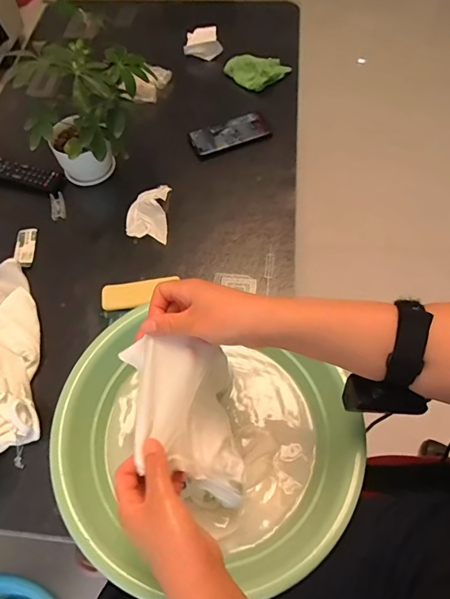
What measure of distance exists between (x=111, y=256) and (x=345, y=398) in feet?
1.71

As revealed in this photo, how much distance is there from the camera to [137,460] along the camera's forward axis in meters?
0.37

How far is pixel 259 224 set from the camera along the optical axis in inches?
30.42

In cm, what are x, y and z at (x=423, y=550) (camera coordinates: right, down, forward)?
(17.5, 22.2, 37.1)

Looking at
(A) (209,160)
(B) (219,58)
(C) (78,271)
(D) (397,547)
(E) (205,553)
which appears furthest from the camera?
(B) (219,58)

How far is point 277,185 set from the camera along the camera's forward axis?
0.83 metres

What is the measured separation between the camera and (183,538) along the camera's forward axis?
0.32 metres

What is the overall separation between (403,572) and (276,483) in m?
0.17

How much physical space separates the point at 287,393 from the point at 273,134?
55.8 centimetres

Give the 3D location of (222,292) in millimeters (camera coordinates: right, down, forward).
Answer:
(-2, -6, 361)

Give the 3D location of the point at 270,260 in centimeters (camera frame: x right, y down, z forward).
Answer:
(7.8, -6.8, 73.3)

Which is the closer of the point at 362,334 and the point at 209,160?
the point at 362,334

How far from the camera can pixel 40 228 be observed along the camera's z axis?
0.78 m

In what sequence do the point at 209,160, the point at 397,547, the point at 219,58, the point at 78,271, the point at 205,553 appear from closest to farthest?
the point at 205,553 → the point at 397,547 → the point at 78,271 → the point at 209,160 → the point at 219,58

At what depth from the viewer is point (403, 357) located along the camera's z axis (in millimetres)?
338

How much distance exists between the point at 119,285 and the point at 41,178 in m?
0.31

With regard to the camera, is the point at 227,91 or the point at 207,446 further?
the point at 227,91

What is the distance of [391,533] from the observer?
1.343 ft

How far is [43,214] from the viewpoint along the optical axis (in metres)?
0.79

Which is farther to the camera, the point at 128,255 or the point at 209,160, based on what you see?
the point at 209,160

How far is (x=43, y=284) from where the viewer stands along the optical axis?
71.9cm

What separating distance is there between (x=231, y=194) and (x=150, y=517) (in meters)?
0.61

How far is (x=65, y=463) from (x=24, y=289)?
342mm
